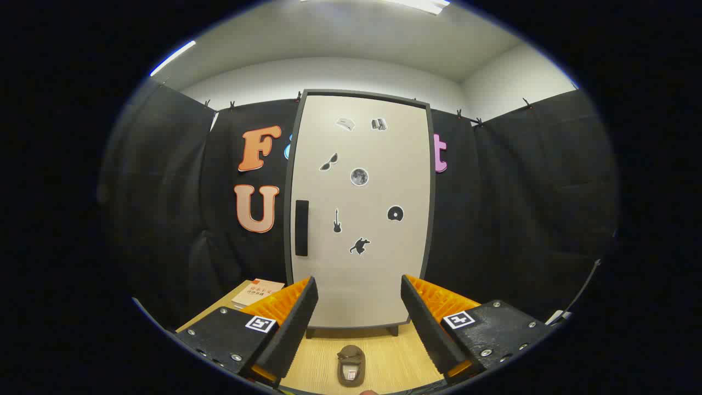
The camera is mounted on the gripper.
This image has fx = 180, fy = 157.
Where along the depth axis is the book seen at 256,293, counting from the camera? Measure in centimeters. approximately 54.1 cm
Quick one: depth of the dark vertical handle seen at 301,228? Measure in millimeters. approximately 358 mm
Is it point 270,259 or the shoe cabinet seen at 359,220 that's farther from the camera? point 270,259
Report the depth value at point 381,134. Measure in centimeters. approximately 41.1 cm
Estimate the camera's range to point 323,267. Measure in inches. approximately 15.7 in
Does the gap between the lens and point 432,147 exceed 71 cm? no
